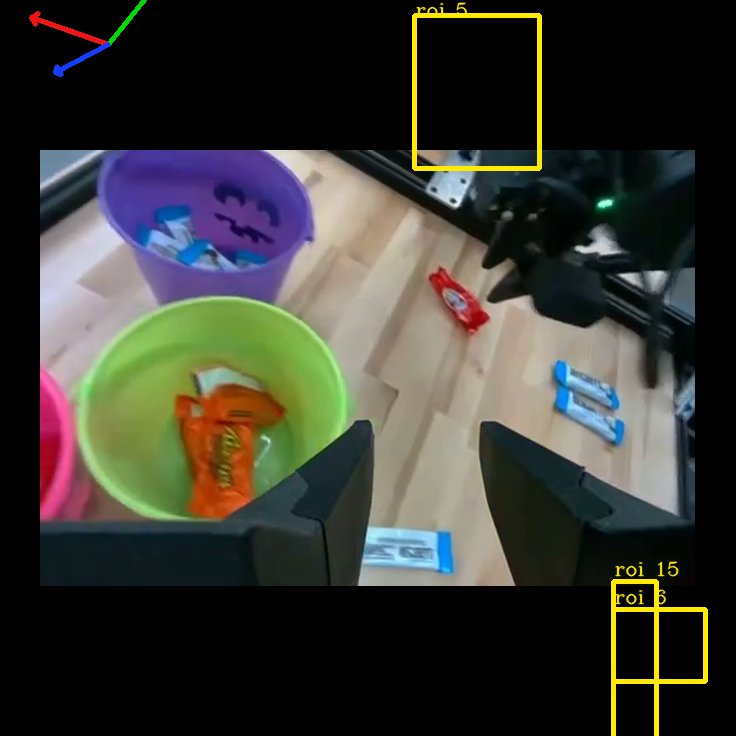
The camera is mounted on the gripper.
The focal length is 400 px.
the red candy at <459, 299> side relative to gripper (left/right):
Right.
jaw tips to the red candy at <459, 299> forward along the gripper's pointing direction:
15 in.
